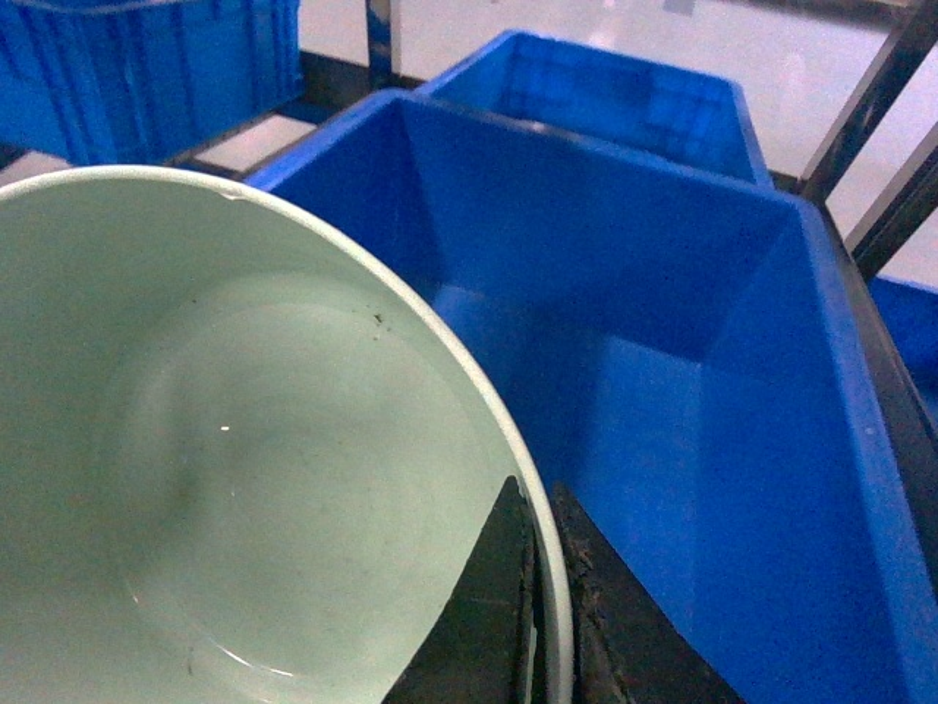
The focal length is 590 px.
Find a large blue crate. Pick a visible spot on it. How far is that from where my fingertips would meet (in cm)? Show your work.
Where the fingertips would meet: at (533, 497), depth ~ 10.1 cm
Large blue crate: at (682, 116), depth ~ 81.9 cm
Forward = object depth - fingertip depth = 81.9 - 10.1 = 71.8 cm
Right of the fingertips ~ 27.4 cm
Down from the fingertips ~ -37.3 cm
Straight-line distance = sqrt(forward**2 + right**2 + down**2) = sqrt(71.8**2 + 27.4**2 + (-37.3)**2) = 85.4 cm
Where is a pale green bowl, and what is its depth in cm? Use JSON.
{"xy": [258, 455], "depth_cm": 12.2}
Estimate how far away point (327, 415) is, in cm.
11.7
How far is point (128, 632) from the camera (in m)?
0.12
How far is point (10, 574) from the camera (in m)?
0.12
